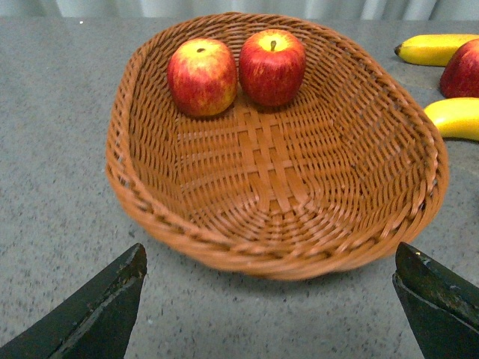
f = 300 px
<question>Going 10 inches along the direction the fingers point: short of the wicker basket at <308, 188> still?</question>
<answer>No</answer>
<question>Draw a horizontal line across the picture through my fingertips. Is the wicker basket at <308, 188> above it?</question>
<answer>Yes</answer>
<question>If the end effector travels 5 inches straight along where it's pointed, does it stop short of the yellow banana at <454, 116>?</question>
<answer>Yes</answer>
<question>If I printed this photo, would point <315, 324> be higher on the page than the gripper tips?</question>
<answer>No</answer>
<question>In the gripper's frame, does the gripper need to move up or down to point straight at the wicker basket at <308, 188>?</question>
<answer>Down</answer>
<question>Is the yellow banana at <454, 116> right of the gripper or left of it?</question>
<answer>Right</answer>
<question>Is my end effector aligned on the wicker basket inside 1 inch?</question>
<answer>No</answer>
